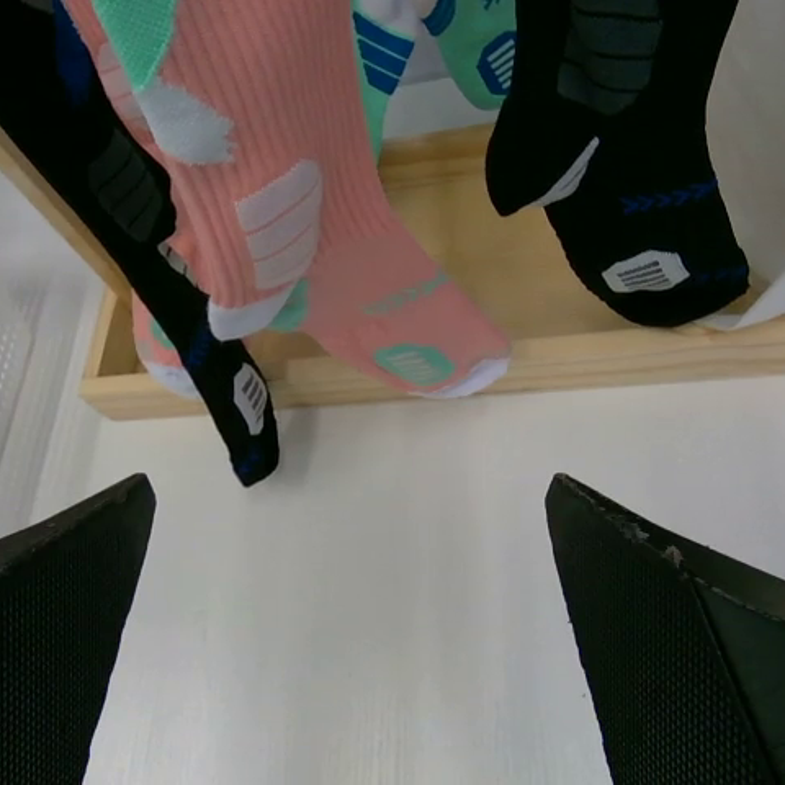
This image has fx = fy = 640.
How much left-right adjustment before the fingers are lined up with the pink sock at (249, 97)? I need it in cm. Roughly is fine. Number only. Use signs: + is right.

-3

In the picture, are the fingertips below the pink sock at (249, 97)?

yes

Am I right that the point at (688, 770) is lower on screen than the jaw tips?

yes

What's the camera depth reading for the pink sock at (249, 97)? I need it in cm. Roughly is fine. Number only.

19

